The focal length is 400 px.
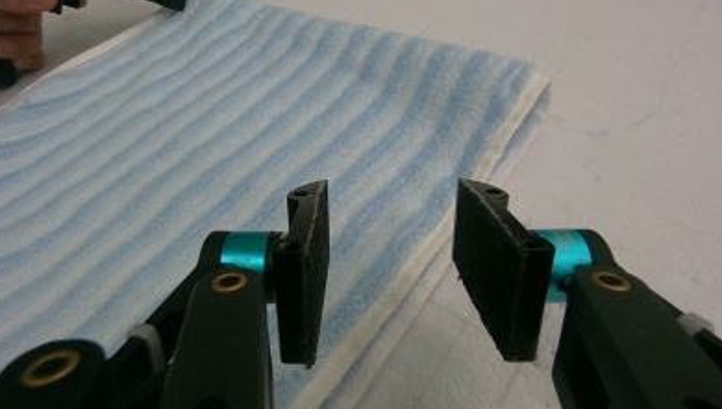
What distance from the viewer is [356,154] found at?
0.192 meters

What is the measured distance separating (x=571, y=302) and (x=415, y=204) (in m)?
0.103

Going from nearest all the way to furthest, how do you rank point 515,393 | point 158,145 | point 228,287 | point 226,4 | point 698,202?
1. point 228,287
2. point 515,393
3. point 698,202
4. point 158,145
5. point 226,4

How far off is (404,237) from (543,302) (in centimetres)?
8.9

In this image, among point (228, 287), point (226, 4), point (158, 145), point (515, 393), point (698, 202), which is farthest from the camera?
point (226, 4)

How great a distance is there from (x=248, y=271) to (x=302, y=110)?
0.530 feet

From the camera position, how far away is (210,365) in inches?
1.97

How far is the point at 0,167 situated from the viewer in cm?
21.4

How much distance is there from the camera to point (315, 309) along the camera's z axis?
3.17 inches

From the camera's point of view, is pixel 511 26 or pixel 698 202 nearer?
pixel 698 202

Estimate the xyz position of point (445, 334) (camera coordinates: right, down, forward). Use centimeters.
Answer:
(2.8, 4.3, 13.6)

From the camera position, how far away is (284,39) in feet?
0.880

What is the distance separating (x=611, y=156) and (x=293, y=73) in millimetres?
174

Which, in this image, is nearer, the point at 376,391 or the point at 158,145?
the point at 376,391

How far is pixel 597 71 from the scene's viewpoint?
0.214 meters

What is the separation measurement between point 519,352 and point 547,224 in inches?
3.66

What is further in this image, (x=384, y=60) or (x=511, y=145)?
(x=384, y=60)

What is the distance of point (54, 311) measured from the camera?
0.155 metres

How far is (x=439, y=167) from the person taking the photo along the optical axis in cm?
18.2

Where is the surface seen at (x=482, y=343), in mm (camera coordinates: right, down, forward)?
(40, 45, 133)

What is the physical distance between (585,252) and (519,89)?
13.9 cm

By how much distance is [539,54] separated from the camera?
0.749 feet

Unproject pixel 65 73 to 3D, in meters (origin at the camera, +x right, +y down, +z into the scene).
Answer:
(-0.205, -0.091, 0.271)
